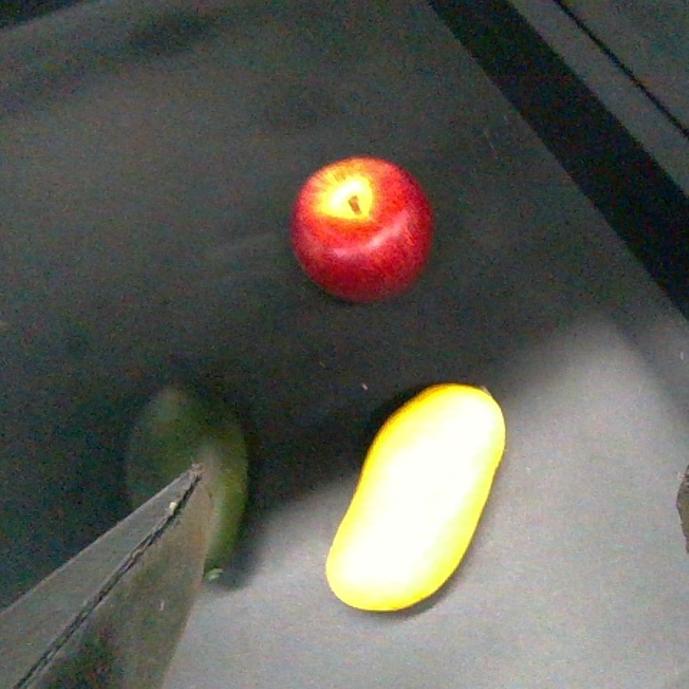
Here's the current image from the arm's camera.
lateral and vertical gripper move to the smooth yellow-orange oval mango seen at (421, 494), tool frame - right: 0.3 inches / down: 4.6 inches
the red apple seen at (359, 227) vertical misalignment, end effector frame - down: 1.0 inches
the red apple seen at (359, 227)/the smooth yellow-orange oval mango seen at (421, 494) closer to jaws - the smooth yellow-orange oval mango
